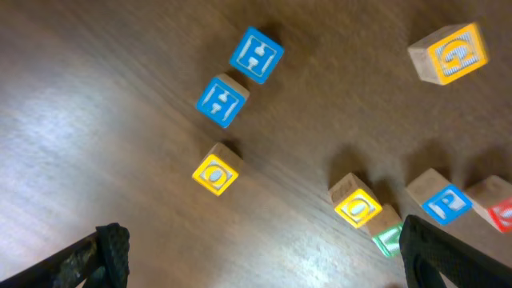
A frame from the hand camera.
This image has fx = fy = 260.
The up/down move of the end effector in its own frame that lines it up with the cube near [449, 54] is 5.0 cm up.
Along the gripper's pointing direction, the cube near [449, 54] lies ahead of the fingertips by 11.5 cm.
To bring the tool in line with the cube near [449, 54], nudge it right.
